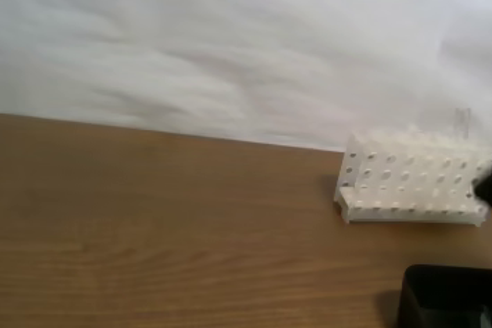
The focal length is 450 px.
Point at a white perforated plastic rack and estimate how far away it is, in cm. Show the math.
Location: (410, 172)
Edge pixels: (415, 220), (417, 133)
Span in the image = √((417 - 415)² + (220 - 133)²) = 87 px
True span ≈ 9.9 cm
Depth = focal length × true span / span in the image = 450 × 9.9 / 87 = 51.2 cm
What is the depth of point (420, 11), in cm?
57.3
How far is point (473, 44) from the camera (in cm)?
60.6
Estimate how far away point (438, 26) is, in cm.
58.7
